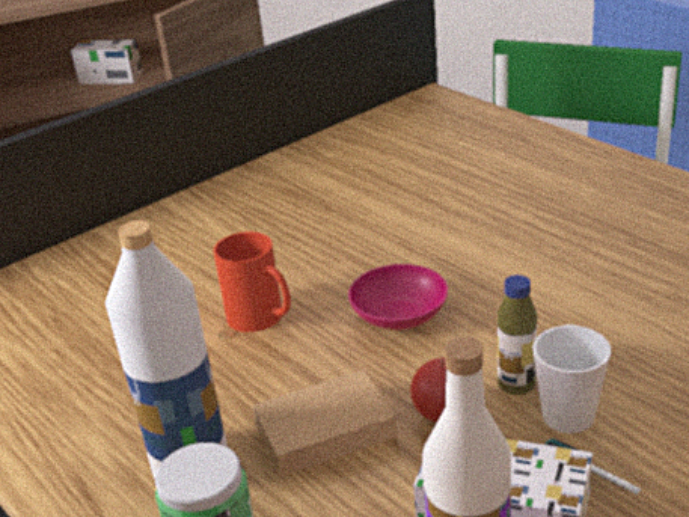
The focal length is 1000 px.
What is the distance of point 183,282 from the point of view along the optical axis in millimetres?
1010

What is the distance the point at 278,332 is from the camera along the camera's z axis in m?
1.344

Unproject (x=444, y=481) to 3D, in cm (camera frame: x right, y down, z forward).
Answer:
(8.3, 18.6, 82.4)

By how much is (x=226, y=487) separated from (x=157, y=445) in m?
0.178

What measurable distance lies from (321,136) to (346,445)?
85.2 centimetres

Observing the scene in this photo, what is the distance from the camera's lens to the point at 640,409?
1.147m

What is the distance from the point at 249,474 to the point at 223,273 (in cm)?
29.8

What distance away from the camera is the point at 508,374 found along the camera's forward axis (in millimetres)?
1177

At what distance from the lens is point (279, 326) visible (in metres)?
1.356

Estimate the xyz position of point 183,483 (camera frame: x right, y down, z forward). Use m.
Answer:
(-0.151, 0.210, 0.935)

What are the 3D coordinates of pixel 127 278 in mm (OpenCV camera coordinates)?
(-211, 19, 984)

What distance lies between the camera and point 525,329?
3.734ft

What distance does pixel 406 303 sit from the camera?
136.6 centimetres

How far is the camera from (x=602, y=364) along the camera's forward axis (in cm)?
106.9

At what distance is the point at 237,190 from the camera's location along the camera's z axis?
1.701 meters

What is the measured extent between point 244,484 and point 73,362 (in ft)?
1.528
